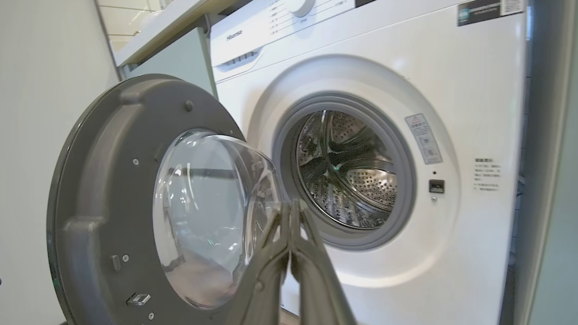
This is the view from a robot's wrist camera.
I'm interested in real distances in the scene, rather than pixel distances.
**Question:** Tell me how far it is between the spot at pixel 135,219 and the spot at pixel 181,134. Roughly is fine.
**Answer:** roughly 13 centimetres

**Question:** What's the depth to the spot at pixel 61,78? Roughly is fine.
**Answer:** roughly 83 centimetres

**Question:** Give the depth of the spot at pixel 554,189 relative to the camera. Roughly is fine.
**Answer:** roughly 31 centimetres

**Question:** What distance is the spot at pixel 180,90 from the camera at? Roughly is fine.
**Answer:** roughly 37 centimetres

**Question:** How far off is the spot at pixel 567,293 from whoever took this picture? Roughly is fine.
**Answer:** roughly 33 centimetres

